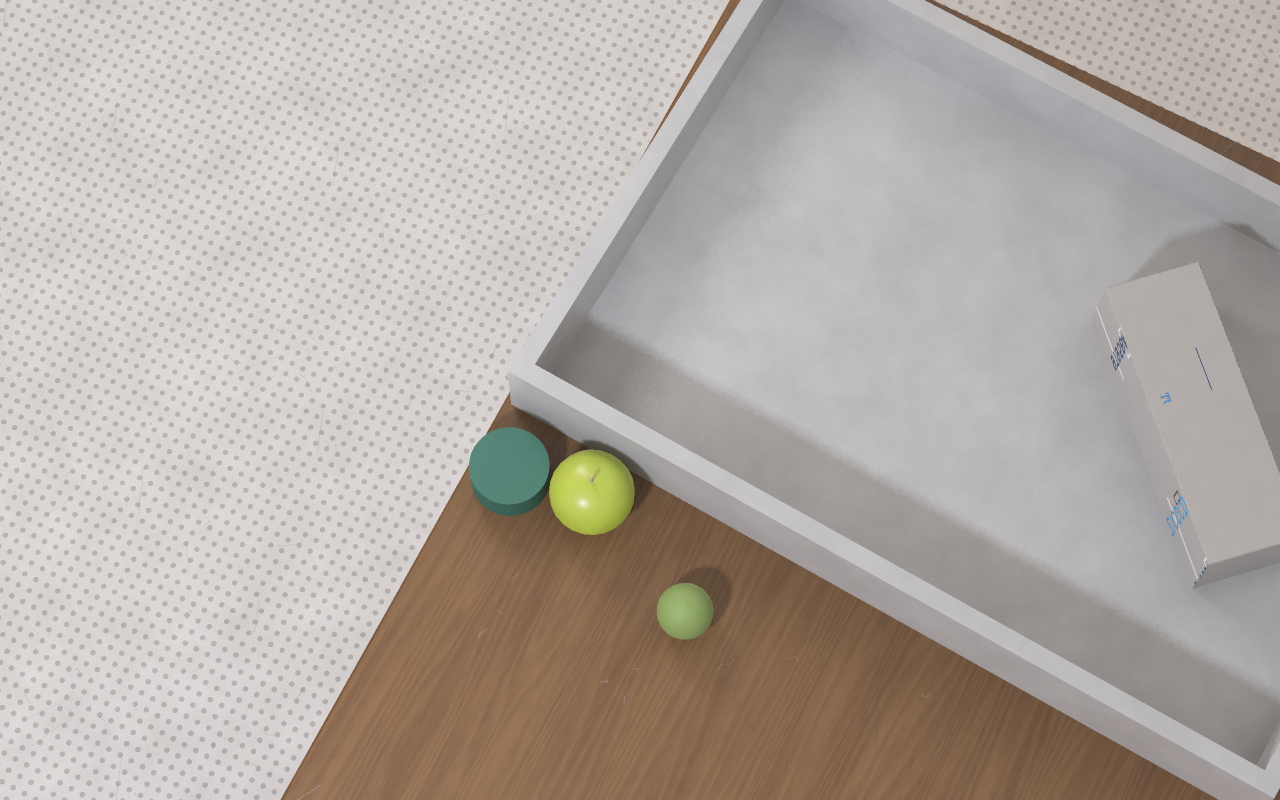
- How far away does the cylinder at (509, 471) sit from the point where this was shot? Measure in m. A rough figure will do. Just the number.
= 2.1
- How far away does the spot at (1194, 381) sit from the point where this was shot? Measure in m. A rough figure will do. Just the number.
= 2.1
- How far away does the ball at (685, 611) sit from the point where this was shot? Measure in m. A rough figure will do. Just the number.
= 2.1
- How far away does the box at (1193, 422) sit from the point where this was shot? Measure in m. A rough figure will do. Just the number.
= 2.1
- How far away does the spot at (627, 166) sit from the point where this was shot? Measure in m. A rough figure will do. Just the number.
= 2.9
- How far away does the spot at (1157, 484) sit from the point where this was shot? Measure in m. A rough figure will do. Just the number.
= 2.1
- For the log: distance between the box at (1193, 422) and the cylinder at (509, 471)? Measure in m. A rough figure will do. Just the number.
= 0.5
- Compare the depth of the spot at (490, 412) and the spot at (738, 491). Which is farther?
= spot at (490, 412)
